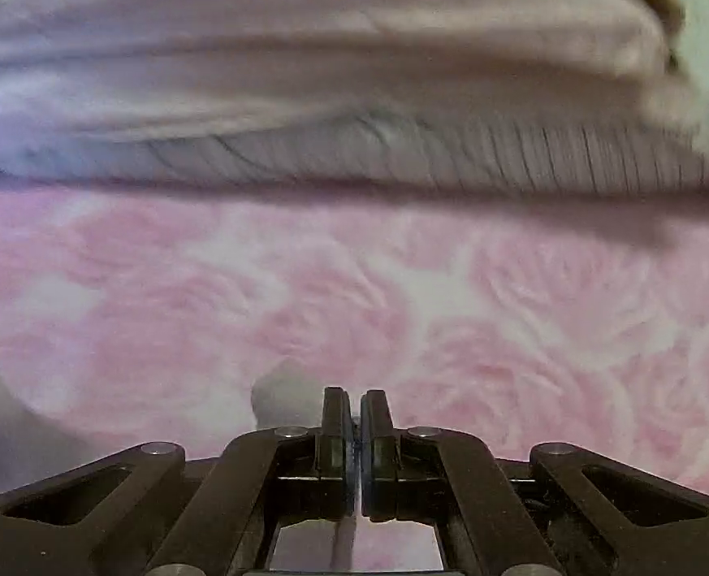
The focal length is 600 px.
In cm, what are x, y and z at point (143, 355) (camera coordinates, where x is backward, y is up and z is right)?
(-36.6, -4.3, -13.2)

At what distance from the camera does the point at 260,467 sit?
86 mm

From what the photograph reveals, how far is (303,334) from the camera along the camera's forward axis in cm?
36.9

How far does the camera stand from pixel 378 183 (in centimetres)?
49.8

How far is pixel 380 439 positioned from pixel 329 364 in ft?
0.80

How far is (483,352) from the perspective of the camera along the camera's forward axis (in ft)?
1.12

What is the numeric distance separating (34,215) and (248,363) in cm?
31.6

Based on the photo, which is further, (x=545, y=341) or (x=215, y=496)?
(x=545, y=341)

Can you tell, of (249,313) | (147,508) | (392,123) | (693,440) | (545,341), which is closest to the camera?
(147,508)

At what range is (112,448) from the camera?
308 millimetres

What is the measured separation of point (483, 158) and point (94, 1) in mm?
372

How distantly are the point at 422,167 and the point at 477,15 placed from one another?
13.4cm

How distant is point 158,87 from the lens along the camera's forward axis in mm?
501

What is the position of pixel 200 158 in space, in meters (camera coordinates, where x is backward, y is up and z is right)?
(-0.521, 0.114, -0.137)

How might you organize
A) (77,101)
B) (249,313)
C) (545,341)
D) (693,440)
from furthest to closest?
(77,101) → (249,313) → (545,341) → (693,440)

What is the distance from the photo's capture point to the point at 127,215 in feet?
1.64

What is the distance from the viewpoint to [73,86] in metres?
0.52

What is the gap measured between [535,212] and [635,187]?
0.295ft

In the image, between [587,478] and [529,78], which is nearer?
[587,478]

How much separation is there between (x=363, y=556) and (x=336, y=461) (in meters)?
0.14

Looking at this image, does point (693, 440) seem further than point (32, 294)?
No

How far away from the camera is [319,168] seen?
500 mm

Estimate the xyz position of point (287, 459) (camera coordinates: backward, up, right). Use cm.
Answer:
(-9.7, -2.8, -1.1)
